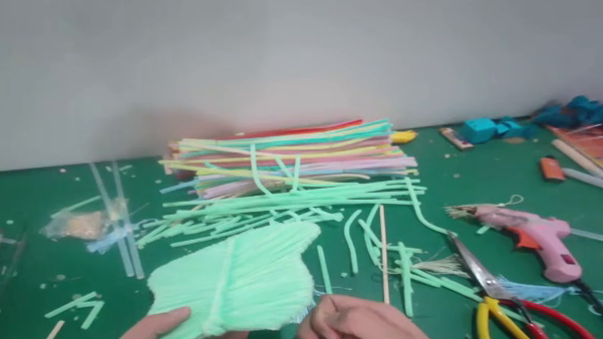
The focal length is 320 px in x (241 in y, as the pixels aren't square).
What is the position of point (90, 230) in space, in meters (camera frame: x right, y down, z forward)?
(-0.255, 0.096, 0.361)

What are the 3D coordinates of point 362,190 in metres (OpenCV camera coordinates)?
(0.081, 0.039, 0.438)

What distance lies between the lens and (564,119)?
0.630 m

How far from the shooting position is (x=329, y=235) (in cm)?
38.0

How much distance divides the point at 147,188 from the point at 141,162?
0.285ft

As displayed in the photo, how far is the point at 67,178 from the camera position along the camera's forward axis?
1.539ft

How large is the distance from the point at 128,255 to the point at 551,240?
0.481m

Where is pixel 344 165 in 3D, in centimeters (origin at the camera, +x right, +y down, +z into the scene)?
(5.9, -0.6, 46.3)

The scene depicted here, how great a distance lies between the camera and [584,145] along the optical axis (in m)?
0.581

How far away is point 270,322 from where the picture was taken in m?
0.175

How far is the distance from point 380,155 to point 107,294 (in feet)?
1.346

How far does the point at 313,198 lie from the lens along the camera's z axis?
42.1cm

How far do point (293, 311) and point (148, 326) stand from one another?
0.325 ft

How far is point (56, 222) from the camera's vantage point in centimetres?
37.1

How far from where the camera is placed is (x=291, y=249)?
0.262m

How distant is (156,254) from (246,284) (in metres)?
0.183

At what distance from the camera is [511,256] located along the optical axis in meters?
0.368
